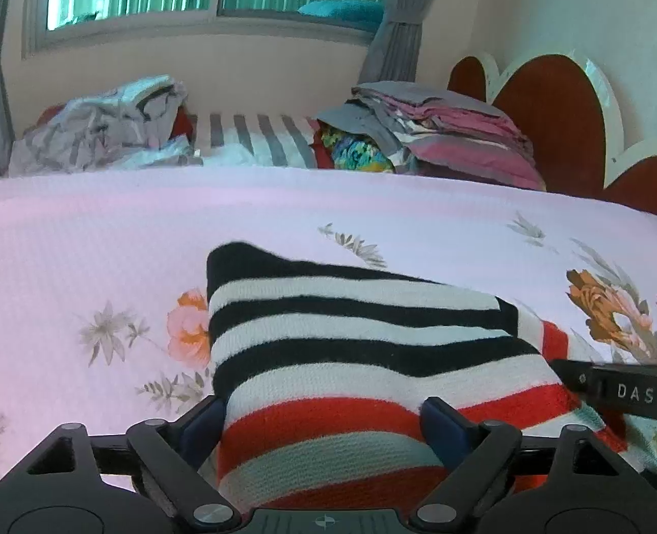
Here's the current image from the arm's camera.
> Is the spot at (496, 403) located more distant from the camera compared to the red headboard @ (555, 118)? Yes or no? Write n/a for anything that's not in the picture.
no
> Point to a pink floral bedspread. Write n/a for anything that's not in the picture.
(46, 245)
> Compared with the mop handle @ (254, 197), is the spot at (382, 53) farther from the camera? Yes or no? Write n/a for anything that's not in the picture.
n/a
